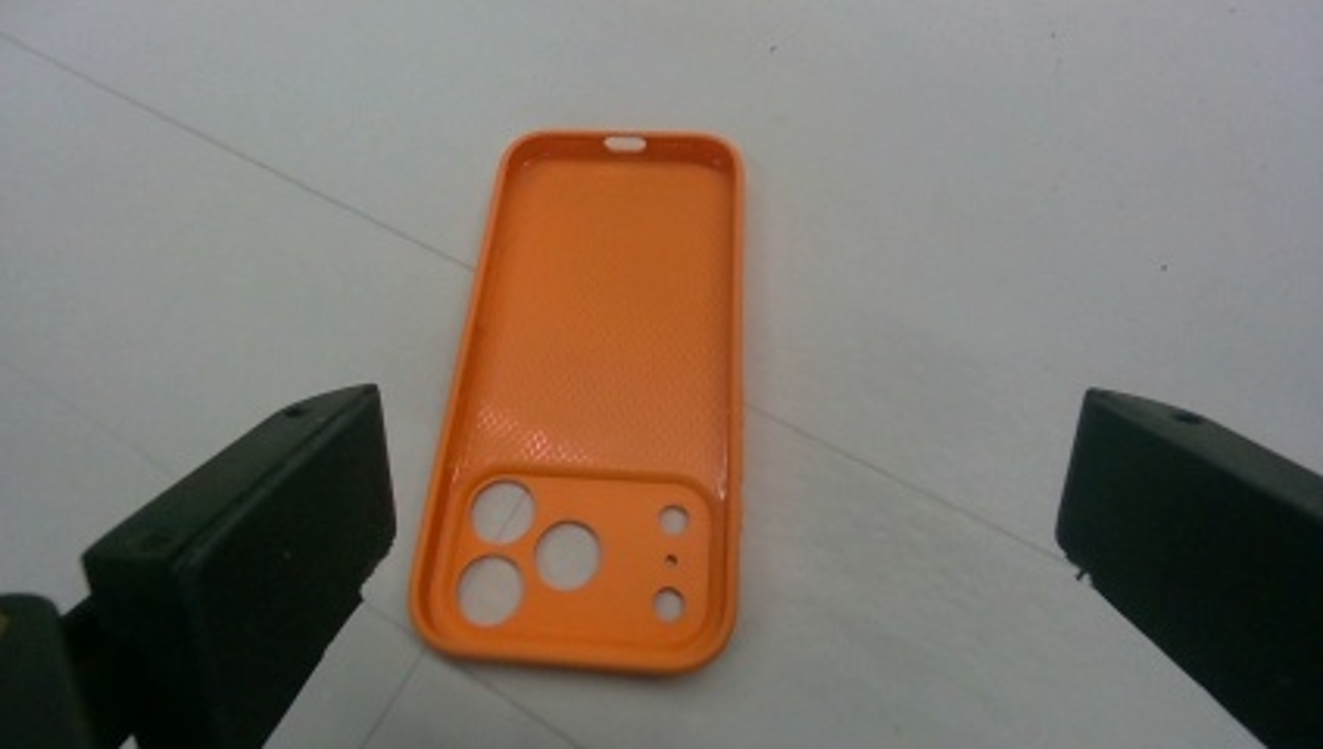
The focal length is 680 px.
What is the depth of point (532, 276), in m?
0.202
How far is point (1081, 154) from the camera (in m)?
0.212
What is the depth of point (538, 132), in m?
0.218
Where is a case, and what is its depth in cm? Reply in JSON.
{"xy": [603, 388], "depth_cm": 18.7}
